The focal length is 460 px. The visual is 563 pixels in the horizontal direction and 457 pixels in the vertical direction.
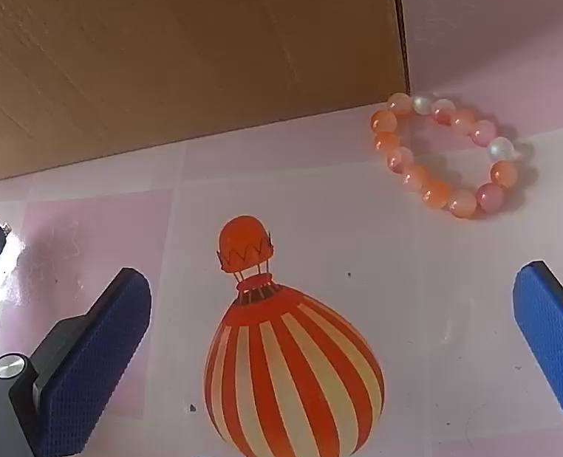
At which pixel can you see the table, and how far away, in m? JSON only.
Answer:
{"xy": [481, 14], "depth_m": 0.174}

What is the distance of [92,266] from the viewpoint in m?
0.188

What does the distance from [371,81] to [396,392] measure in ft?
0.370

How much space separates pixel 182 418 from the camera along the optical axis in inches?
5.89

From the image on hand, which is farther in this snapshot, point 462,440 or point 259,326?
point 259,326

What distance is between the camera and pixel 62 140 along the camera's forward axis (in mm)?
197

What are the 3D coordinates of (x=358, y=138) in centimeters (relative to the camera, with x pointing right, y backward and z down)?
(3.0, -17.3, -3.5)

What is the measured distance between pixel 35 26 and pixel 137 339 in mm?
109

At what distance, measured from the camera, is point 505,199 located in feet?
0.468

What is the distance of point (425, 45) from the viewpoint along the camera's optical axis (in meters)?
0.179

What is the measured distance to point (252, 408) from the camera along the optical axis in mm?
144

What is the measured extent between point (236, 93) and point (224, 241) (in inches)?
2.25

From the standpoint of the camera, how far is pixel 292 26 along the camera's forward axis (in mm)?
138

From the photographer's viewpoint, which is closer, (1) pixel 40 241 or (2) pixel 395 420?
(2) pixel 395 420

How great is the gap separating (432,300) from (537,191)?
0.174 feet

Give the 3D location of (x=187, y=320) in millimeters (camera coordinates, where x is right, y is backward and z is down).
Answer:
(-35, -164, 35)

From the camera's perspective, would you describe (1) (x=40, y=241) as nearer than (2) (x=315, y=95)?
No

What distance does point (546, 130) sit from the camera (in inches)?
5.70
